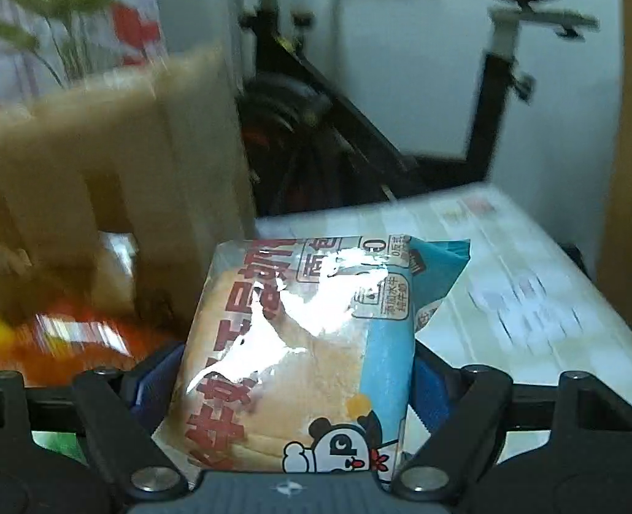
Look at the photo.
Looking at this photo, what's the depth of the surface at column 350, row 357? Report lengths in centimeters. I'd say 11.1 centimeters.
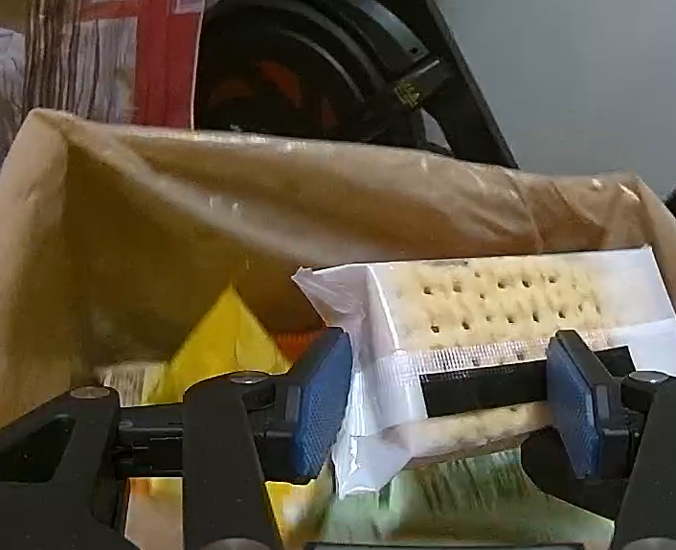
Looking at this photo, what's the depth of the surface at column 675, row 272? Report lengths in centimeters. I'd say 30.2 centimeters.
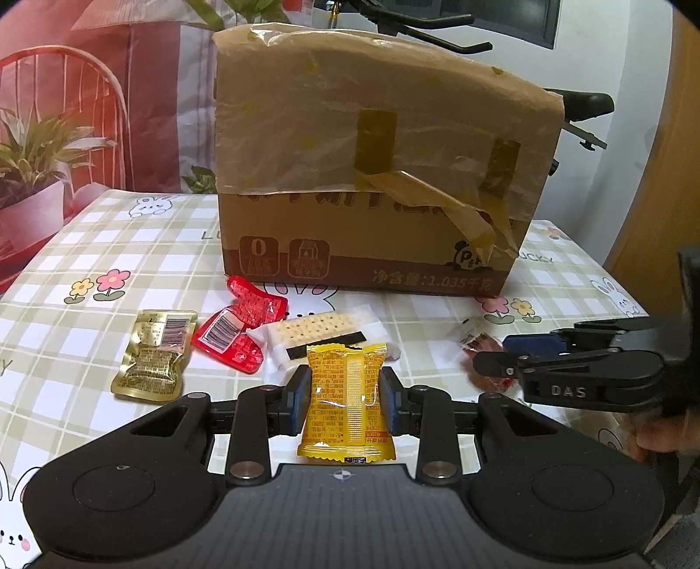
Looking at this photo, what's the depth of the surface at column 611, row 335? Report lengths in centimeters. I'd say 17.9 centimeters.
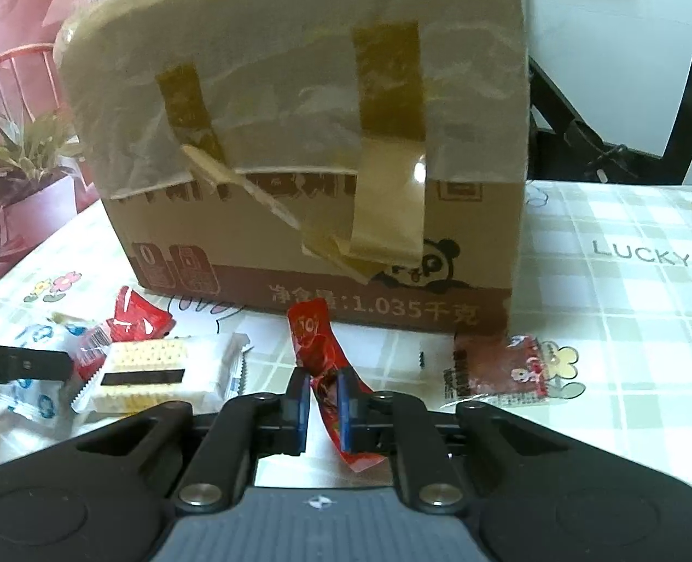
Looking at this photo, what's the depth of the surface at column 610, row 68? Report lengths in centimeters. I'd say 77.4 centimeters.
